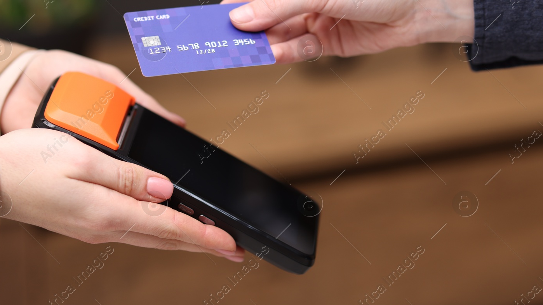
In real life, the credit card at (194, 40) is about eight centimetres long.
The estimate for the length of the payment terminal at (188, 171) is eighteen centimetres.
